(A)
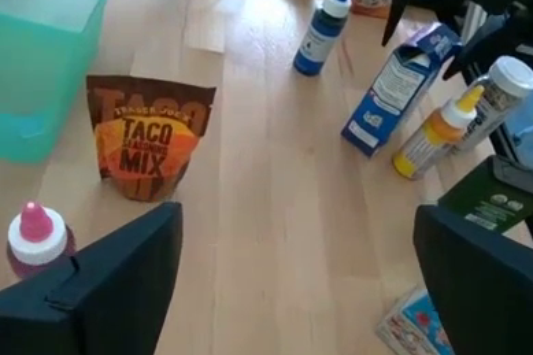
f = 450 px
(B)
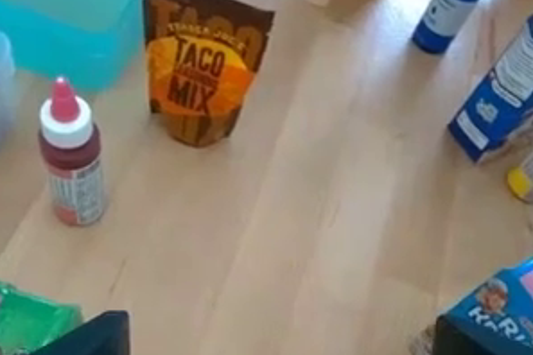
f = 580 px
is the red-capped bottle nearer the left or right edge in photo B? Left
